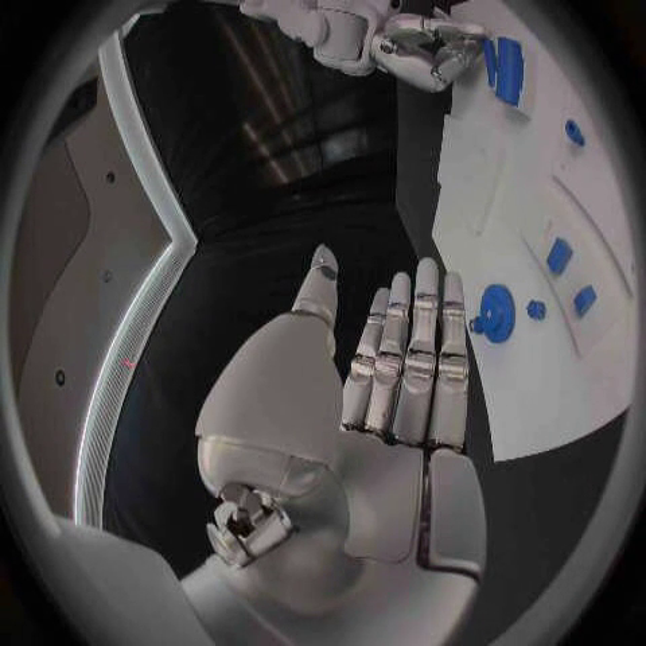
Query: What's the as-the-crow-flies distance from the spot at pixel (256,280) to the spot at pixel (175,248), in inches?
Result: 41.8 in
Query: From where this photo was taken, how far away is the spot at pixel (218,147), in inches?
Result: 36.5 in
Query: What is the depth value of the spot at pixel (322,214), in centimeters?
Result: 110.3 cm
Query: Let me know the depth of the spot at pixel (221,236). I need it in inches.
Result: 54.0 in
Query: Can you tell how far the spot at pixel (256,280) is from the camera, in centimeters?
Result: 95.3 cm
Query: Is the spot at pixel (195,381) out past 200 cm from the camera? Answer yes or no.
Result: no
